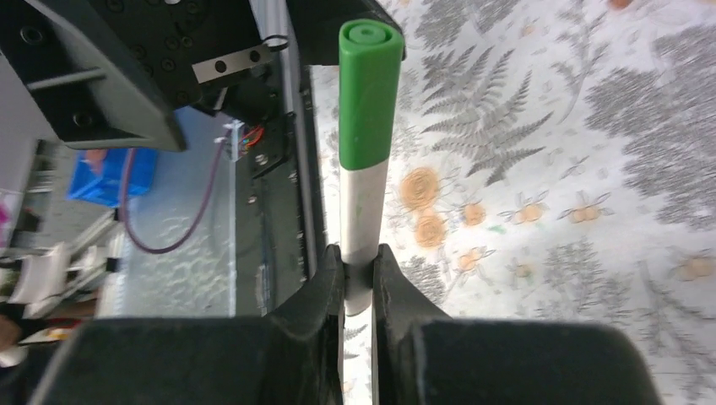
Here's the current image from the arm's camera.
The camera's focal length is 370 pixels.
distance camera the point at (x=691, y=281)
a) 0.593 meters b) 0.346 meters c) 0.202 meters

c) 0.202 meters

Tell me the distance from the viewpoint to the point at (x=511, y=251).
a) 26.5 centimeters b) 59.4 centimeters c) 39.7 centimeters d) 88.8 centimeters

a) 26.5 centimeters

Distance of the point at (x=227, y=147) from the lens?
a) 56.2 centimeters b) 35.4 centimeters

a) 56.2 centimeters

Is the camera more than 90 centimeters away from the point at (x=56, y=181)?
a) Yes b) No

a) Yes

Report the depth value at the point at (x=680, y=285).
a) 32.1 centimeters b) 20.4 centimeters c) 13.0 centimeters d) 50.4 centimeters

b) 20.4 centimeters

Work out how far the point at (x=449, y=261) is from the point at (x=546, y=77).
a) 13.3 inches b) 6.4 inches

b) 6.4 inches

